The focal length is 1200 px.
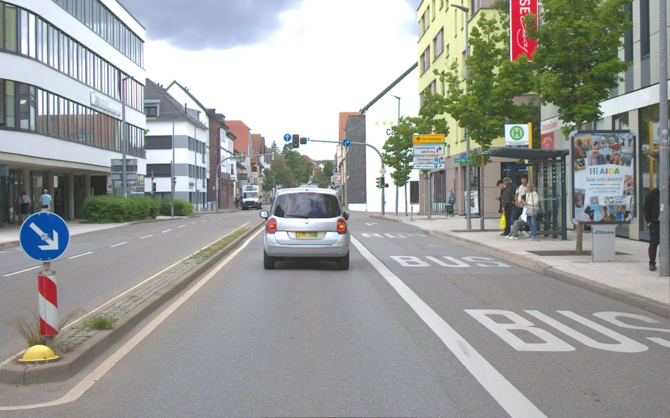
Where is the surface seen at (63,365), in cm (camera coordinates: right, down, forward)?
(-216, 128, 957)

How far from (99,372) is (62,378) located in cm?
50

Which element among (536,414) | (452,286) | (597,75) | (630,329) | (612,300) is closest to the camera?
(536,414)

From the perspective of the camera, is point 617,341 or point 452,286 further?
point 452,286

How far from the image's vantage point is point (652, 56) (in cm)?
3048

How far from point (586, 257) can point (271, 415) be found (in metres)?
17.3

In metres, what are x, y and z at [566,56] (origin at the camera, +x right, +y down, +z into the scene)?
(5.07, -3.20, 25.90)

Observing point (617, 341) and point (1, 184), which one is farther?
point (1, 184)

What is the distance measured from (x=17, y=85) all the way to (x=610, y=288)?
48170mm

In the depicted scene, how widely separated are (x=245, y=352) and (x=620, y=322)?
5281 mm

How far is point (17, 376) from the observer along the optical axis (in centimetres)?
917

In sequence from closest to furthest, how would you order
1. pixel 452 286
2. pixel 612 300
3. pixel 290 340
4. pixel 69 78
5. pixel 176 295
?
1. pixel 290 340
2. pixel 176 295
3. pixel 612 300
4. pixel 452 286
5. pixel 69 78

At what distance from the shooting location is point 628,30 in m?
26.1

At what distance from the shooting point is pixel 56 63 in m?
62.0

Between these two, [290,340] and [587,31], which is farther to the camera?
[587,31]

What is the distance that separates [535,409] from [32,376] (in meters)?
3.89

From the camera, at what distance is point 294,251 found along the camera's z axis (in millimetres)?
21980

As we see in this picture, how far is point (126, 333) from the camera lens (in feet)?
38.6

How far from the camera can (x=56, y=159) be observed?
54.5 meters

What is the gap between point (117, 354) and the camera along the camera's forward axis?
1085cm

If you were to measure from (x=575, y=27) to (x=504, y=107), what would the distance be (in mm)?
14463

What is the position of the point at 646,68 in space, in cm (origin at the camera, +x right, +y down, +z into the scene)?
(811, -350, 3088)

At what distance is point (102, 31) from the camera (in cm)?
7543
